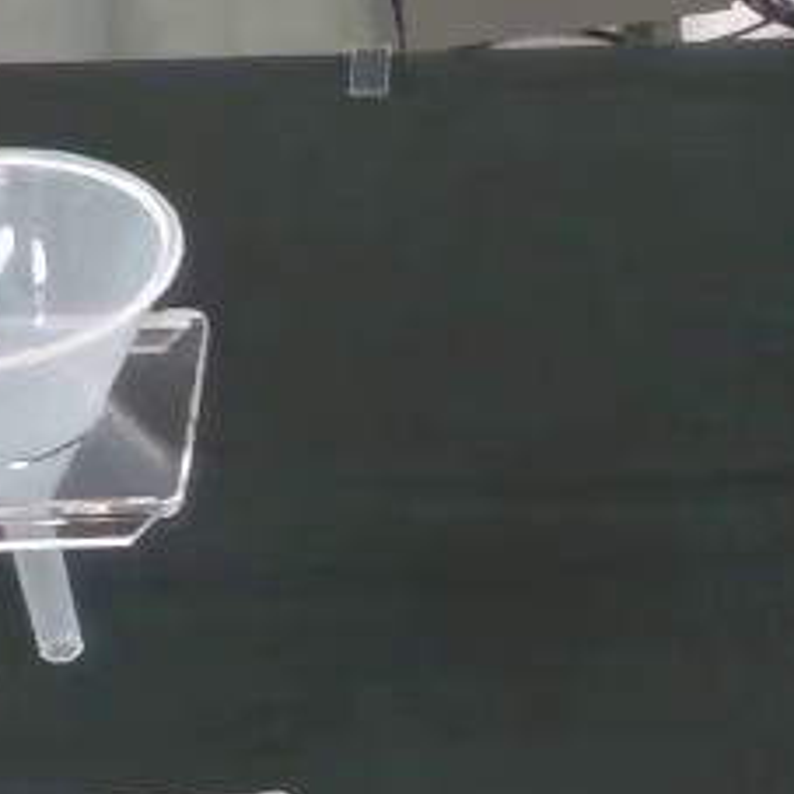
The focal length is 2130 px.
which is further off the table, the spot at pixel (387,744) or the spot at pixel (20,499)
The spot at pixel (20,499) is higher.
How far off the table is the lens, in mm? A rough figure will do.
The camera is at 472 millimeters.
